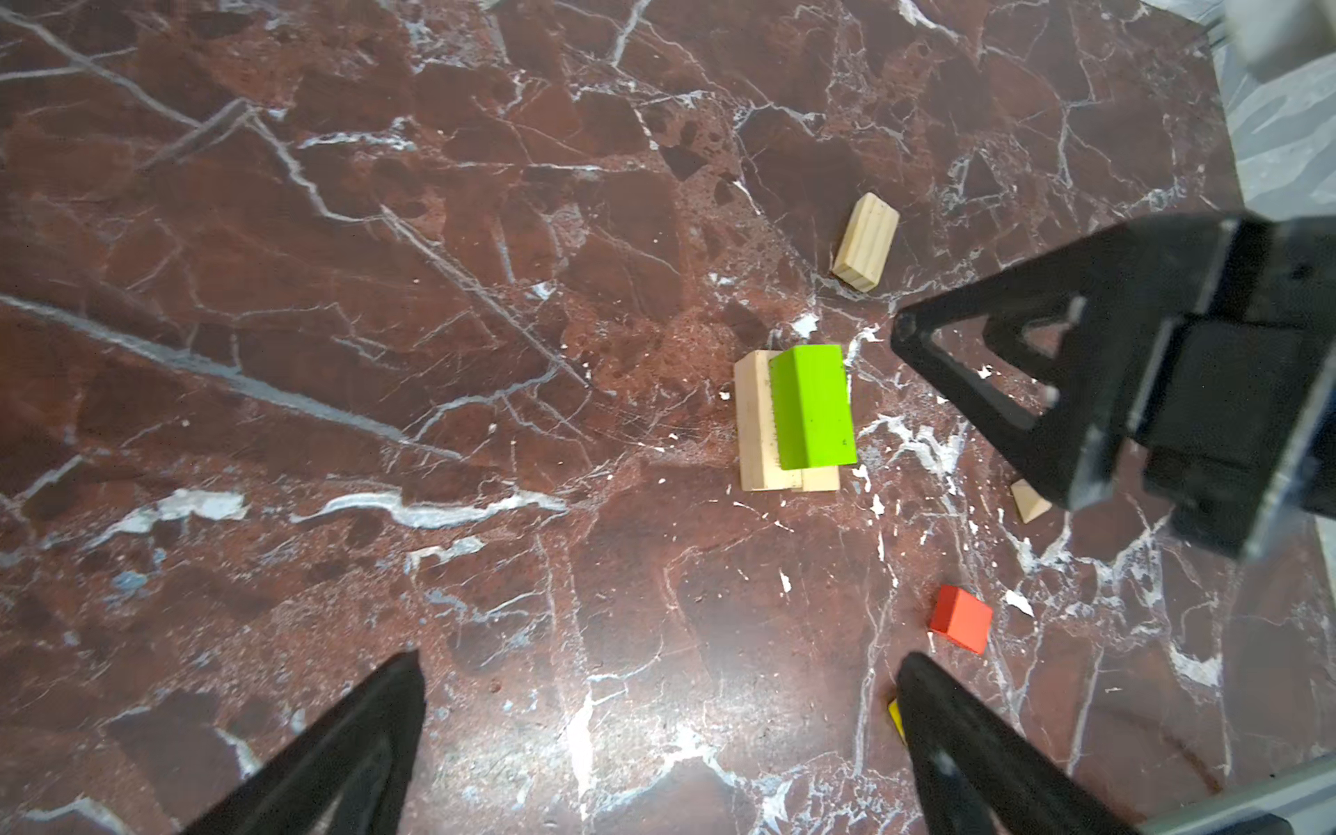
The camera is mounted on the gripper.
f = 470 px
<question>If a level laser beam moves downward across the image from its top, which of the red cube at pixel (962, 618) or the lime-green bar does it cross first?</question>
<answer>The lime-green bar</answer>
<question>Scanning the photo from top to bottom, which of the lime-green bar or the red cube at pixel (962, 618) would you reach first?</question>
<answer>The lime-green bar</answer>
